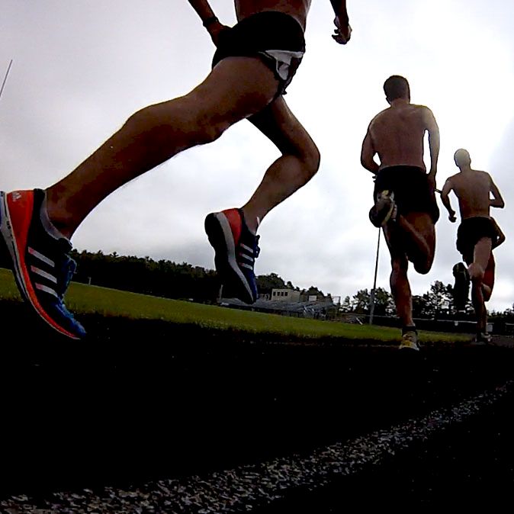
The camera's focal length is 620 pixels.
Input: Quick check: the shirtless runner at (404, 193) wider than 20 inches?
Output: No
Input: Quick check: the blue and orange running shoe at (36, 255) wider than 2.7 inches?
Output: Yes
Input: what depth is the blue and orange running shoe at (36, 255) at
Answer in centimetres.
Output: From the lens, the blue and orange running shoe at (36, 255) is about 121 centimetres away.
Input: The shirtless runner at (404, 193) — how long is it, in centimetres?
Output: The longest measurement of the shirtless runner at (404, 193) is around 168 centimetres.
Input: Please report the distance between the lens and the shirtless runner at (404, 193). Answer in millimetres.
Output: The shirtless runner at (404, 193) appears at a camera distance of 3747 millimetres.
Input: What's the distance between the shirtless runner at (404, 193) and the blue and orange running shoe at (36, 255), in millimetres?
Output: The estimated distance from the blue and orange running shoe at (36, 255) to the shirtless runner at (404, 193) is 2857 millimetres.
